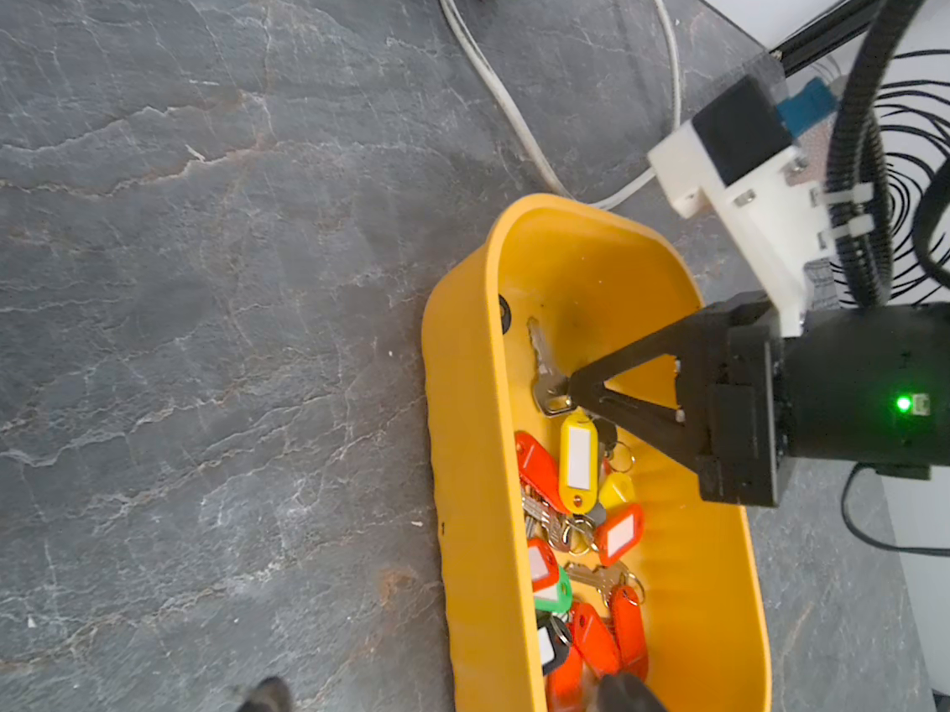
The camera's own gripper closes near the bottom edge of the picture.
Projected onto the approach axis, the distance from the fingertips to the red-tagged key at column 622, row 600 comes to 0.159 m.
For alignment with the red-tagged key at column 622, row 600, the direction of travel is right.
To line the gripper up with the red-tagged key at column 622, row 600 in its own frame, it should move 0.095 m to the right and 0.149 m down.
